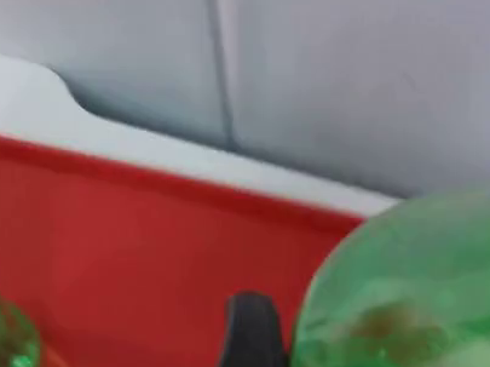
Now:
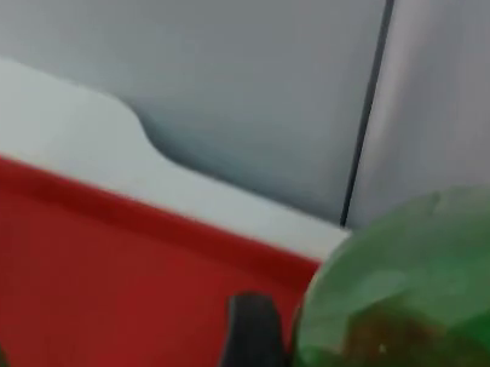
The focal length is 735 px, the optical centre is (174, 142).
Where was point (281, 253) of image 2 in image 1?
[172, 174]
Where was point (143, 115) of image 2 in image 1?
[65, 78]
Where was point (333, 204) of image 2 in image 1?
[215, 131]
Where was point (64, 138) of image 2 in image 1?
[8, 106]
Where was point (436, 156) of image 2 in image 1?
[270, 93]
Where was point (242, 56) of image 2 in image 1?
[125, 36]
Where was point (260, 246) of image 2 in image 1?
[158, 171]
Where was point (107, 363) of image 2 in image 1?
[57, 267]
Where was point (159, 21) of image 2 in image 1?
[61, 15]
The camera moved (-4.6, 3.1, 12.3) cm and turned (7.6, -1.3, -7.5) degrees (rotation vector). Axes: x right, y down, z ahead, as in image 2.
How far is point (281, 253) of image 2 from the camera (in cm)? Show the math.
Match in image 1: (172, 174)
Lens distortion: small
Without the rotation = (172, 174) rotated by (-7.6, 1.3, 7.5) degrees = (178, 273)
Disparity in x = 178 - 281 = -103 px
Pixels from centre = 178 - 174 = 4 px
Depth = (focal length * move right - pixels from centre * move ahead) / disparity = (735 * (-4.6) - 4 * 12.3) / (-103) = (-3381 - 49.2) / (-103) = -3430.2 / (-103) = 33.3 cm
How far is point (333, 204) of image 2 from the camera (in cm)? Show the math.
Match in image 1: (215, 131)
Lens distortion: small
Without the rotation = (215, 131) rotated by (-7.6, 1.3, 7.5) degrees = (227, 235)
Disparity in x = 227 - 333 = -106 px
Pixels from centre = 227 - 174 = 53 px
Depth = (focal length * move right - pixels from centre * move ahead) / disparity = (735 * (-4.6) - 53 * 12.3) / (-106) = (-3381 - 651.9) / (-106) = -4032.9 / (-106) = 38.0 cm
